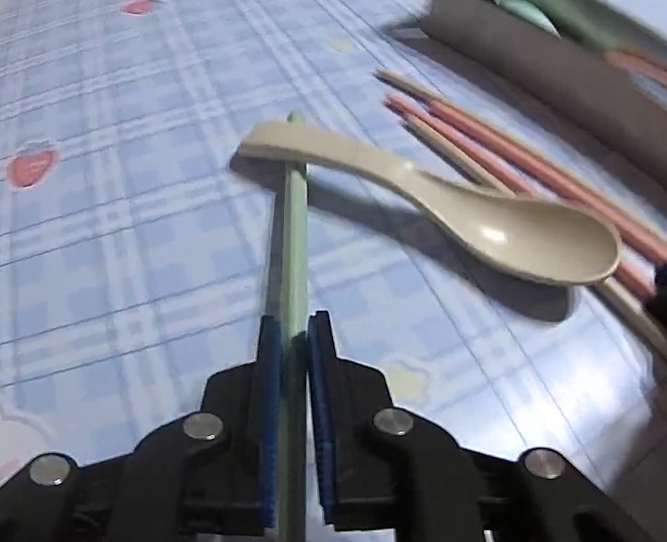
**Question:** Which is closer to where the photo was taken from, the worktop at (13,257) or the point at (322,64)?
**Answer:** the worktop at (13,257)

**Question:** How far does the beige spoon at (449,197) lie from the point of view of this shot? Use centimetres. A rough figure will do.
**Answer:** 17cm

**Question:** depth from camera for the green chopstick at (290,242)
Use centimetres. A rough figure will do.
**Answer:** 16cm

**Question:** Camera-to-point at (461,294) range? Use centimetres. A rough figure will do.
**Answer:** 16cm

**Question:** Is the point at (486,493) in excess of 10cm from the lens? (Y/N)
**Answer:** N

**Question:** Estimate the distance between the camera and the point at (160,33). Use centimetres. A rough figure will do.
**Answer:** 25cm

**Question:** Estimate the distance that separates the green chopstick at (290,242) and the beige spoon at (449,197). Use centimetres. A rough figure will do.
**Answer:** 6cm

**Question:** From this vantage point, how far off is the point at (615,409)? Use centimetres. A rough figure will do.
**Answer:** 14cm

